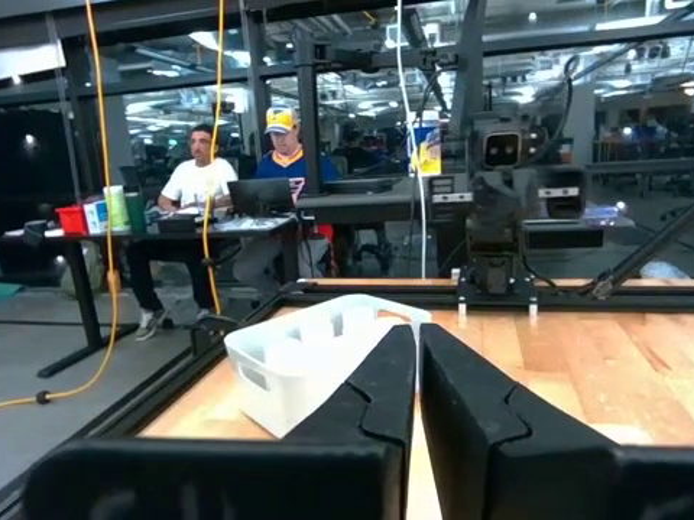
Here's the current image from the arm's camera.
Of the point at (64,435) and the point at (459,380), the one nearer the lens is the point at (459,380).
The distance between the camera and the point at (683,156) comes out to 2833 mm.
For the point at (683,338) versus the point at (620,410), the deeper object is the point at (683,338).
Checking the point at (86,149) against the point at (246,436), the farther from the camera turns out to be the point at (86,149).
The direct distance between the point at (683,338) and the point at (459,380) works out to 653 mm.
